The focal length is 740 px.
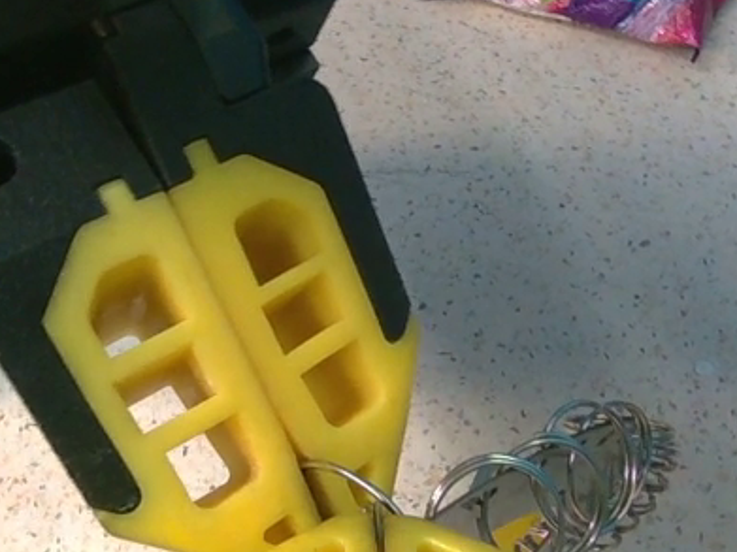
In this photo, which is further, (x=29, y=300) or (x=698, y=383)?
(x=698, y=383)

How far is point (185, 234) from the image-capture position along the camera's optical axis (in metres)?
0.09

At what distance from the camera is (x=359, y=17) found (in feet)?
1.43

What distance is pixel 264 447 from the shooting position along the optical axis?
0.318ft

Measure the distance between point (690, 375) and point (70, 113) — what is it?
269mm

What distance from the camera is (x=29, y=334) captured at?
0.08 metres

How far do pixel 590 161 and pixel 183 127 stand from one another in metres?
0.30

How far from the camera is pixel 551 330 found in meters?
0.31

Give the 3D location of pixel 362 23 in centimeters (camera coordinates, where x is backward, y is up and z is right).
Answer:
(-43.3, 14.8, -0.3)

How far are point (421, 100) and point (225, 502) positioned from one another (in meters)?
0.33

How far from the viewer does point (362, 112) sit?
391 mm

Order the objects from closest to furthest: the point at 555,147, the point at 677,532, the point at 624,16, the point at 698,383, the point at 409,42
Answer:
the point at 677,532 < the point at 698,383 < the point at 555,147 < the point at 624,16 < the point at 409,42

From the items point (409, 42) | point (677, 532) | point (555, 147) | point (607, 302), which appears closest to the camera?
point (677, 532)

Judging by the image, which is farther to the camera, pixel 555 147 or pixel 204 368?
pixel 555 147

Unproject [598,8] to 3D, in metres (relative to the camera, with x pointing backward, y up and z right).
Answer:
(-0.400, 0.146, 0.125)

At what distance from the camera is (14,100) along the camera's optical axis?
0.09 metres

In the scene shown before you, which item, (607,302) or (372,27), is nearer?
(607,302)

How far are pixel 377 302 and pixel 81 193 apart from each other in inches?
1.64

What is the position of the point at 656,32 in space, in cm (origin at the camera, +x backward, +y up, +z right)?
(-39.0, 12.9, 15.3)

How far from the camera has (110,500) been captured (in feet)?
0.29

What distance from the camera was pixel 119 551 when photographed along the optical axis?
0.27 meters
